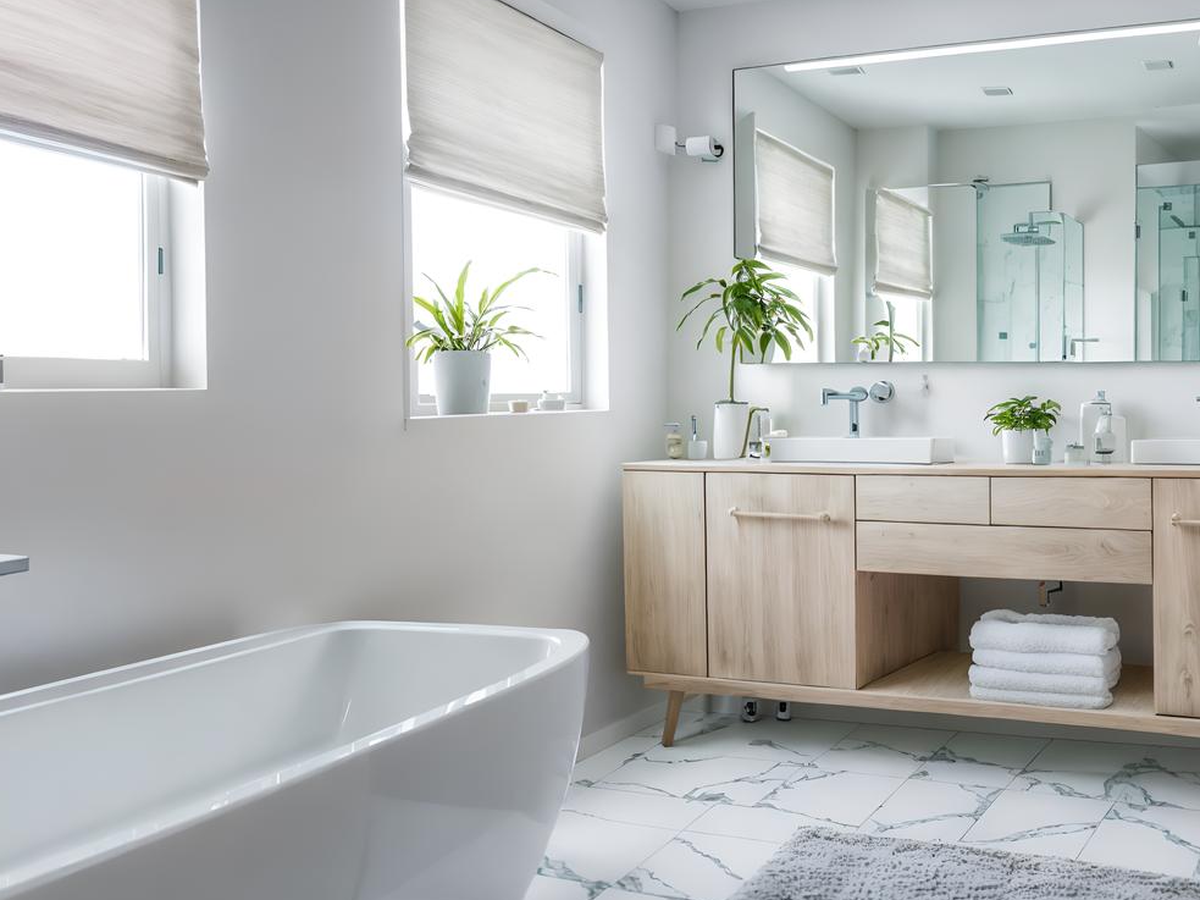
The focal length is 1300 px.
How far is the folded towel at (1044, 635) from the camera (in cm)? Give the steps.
Opposite edges: (971, 627), (1119, 639)
True size ≈ 39.1 cm
Size in pixels = sqrt((1119 - 971)^2 + (639 - 627)^2) = 148 px
Depth = focal length * true size / size in pixels = 1300 * 39.1 / 148 = 343.4 cm
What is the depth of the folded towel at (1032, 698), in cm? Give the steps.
Opposite edges: (969, 694), (1112, 702)
True size ≈ 37.3 cm
Size in pixels = sqrt((1112 - 969)^2 + (702 - 694)^2) = 143 px
Depth = focal length * true size / size in pixels = 1300 * 37.3 / 143 = 339.1 cm
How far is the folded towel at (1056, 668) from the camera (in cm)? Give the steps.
Opposite edges: (973, 663), (1121, 663)
True size ≈ 38.6 cm
Size in pixels = 1121 - 973 = 148 px
Depth = focal length * true size / size in pixels = 1300 * 38.6 / 148 = 339.1 cm
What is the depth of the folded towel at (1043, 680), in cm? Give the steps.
Opposite edges: (968, 675), (1115, 685)
True size ≈ 38.4 cm
Size in pixels = sqrt((1115 - 968)^2 + (685 - 675)^2) = 147 px
Depth = focal length * true size / size in pixels = 1300 * 38.4 / 147 = 339.6 cm
